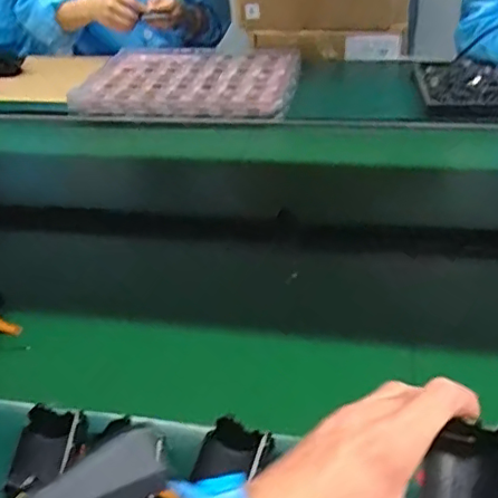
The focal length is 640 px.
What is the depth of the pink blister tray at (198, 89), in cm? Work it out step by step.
Edges: (69, 92), (295, 92)
Real size ~ 41.2 cm
Size in the image = 295 - 69 = 226 px
Distance = focal length * real size / size in the image = 640 * 41.2 / 226 = 116.7 cm
